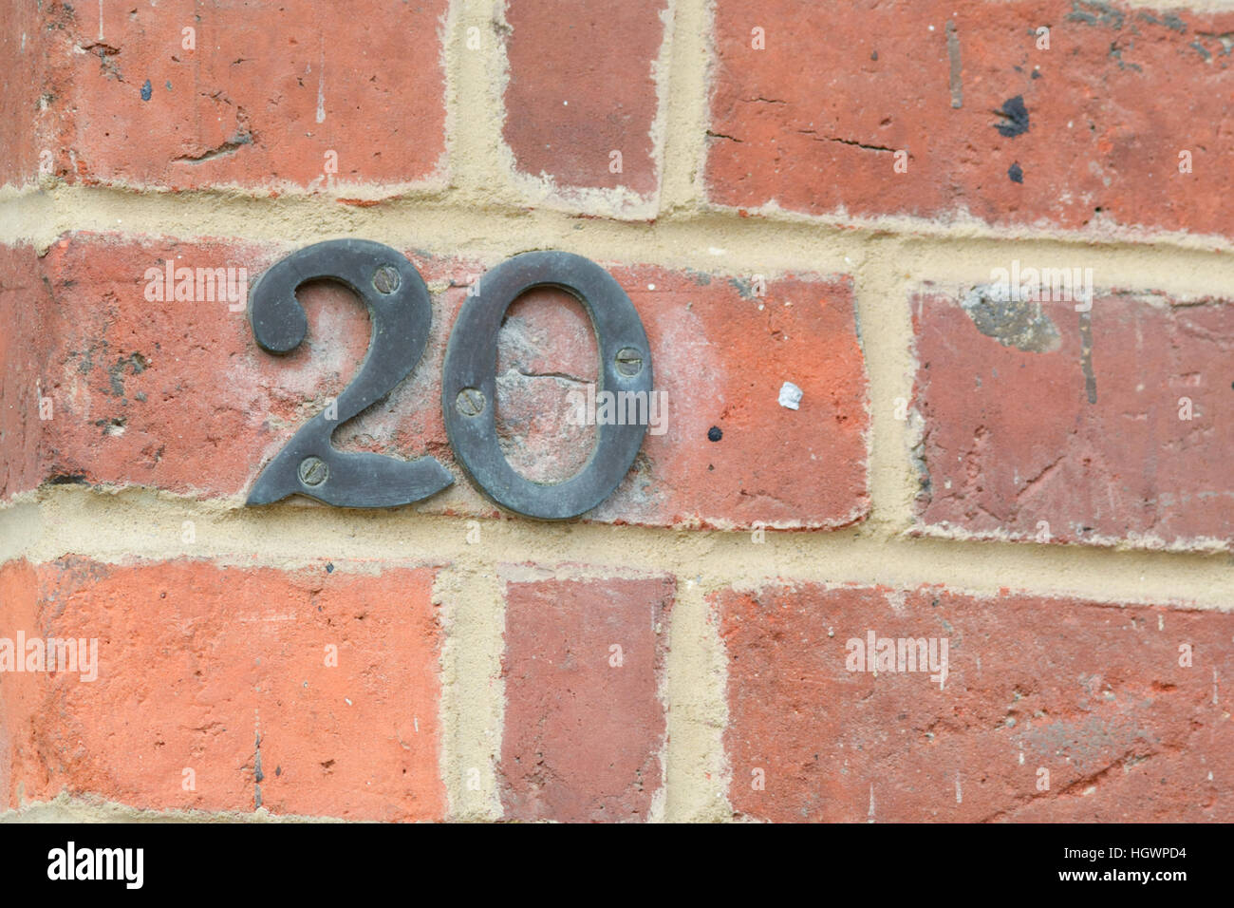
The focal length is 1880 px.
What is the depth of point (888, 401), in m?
0.50
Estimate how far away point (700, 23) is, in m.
0.50
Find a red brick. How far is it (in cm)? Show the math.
Location: (253, 395)
Edge pixels: (49, 358), (864, 414)
Apparent size = √((864 − 49)² + (414 − 358)²) = 817 px
Actual size ≈ 21.5 cm
Depth = focal length × actual size ÷ apparent size = 1880 × 21.5 ÷ 817 = 49.5 cm
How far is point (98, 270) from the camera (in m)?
0.48
